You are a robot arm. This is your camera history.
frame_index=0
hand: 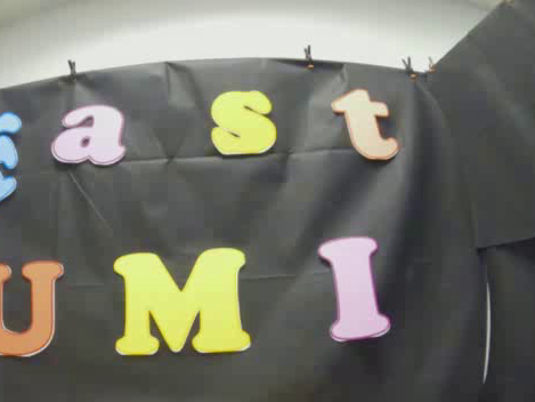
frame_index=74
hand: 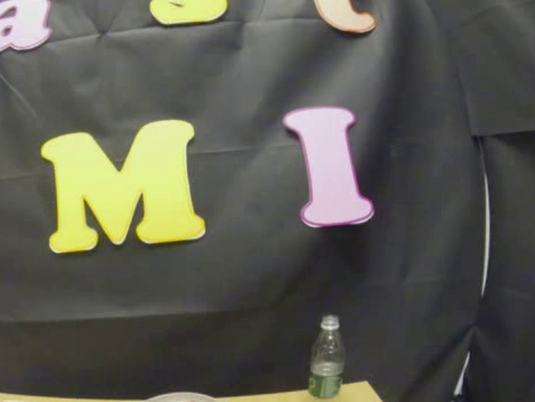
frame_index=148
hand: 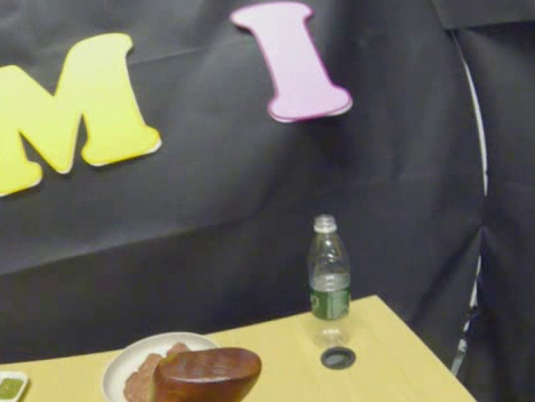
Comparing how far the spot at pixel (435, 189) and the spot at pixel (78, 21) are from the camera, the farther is the spot at pixel (435, 189).
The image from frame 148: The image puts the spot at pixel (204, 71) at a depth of 0.689 m.
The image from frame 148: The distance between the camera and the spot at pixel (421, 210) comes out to 0.818 m.
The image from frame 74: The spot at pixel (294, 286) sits 0.819 m from the camera.
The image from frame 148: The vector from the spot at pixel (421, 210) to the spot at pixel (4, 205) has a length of 0.904 m.
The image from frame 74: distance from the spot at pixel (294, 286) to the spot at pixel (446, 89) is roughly 0.818 m
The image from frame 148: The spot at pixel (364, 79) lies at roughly 0.762 m from the camera.
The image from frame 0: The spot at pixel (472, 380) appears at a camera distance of 0.917 m.
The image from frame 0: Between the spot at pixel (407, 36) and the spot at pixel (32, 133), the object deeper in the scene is the spot at pixel (407, 36).
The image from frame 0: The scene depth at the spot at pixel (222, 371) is 0.853 m.
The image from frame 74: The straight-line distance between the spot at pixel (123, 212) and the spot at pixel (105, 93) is 0.340 m.
